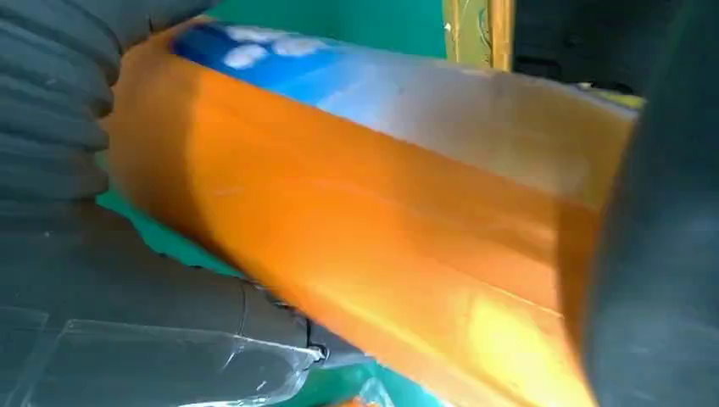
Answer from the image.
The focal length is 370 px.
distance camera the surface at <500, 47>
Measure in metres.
0.266

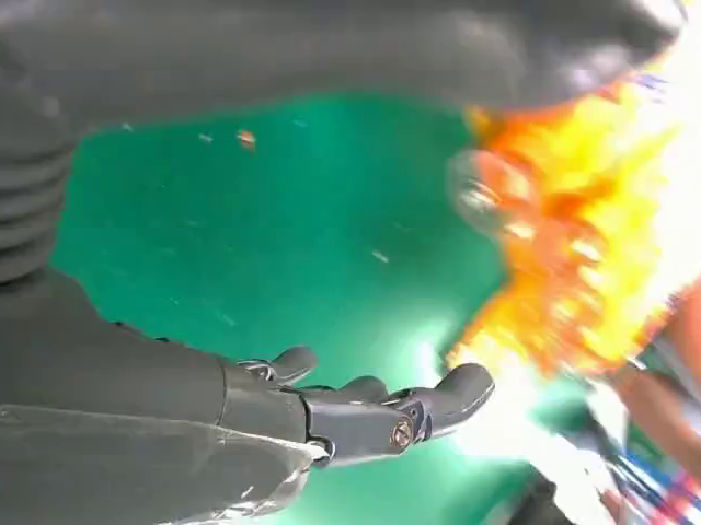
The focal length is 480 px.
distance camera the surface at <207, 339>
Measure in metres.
0.294

